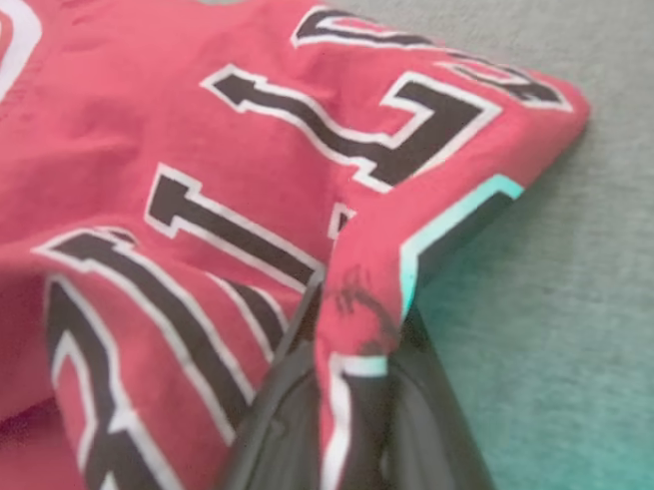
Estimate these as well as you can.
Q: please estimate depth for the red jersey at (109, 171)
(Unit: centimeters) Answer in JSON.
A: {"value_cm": 10.6}
